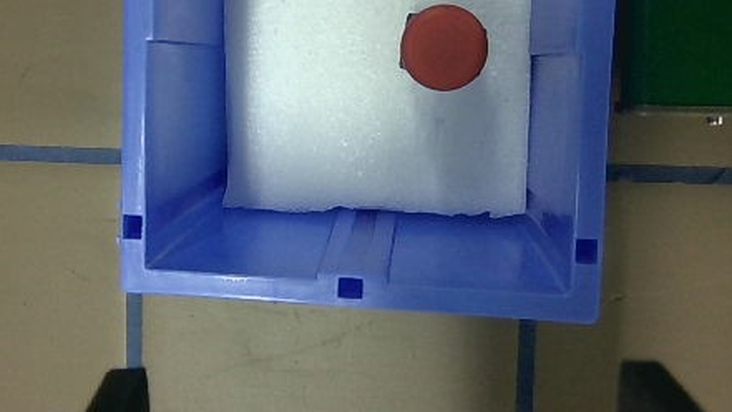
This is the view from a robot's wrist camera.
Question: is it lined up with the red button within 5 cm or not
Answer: no

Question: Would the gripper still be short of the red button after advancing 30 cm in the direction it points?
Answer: no

